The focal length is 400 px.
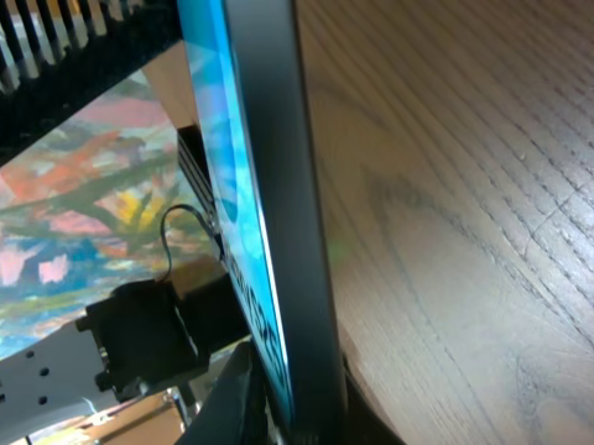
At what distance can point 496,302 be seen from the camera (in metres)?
0.181

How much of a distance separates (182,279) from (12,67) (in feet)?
0.941

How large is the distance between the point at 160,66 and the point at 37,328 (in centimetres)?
128.9

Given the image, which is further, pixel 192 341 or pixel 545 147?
pixel 192 341

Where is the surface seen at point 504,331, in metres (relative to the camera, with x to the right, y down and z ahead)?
(0.091, 0.048, 0.183)

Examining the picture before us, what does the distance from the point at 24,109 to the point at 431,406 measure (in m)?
0.258

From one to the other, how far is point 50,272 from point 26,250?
150 millimetres

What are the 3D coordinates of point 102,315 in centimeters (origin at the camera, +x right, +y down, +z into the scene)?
(-15.2, 7.3, 30.1)

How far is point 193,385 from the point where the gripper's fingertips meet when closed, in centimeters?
29.2

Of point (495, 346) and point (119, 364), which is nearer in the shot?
point (495, 346)

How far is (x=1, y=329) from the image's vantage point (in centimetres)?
123.5

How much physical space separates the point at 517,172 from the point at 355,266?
13.1cm

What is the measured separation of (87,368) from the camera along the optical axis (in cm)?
27.9

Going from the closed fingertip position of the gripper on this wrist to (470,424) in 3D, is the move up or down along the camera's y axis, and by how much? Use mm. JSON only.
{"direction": "down", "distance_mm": 76}

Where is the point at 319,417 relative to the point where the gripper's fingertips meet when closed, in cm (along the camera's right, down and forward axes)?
(1.1, -0.6, -3.7)

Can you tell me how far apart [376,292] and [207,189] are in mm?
229

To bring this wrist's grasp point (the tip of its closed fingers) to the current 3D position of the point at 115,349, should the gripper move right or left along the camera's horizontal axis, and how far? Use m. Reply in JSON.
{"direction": "left", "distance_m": 0.130}

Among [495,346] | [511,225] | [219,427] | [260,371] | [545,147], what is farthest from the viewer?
[495,346]

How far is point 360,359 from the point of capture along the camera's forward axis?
30.5cm

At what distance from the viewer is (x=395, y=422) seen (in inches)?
11.58

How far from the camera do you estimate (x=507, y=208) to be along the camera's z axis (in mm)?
160

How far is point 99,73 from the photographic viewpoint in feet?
0.309

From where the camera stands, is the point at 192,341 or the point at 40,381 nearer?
the point at 40,381

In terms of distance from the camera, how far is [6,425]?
0.811ft

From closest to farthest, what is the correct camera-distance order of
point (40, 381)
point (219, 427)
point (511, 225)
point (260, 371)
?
point (219, 427), point (260, 371), point (511, 225), point (40, 381)

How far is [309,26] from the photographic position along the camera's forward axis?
0.218 m

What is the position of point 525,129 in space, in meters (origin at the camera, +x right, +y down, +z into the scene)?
(0.078, -0.032, 0.143)
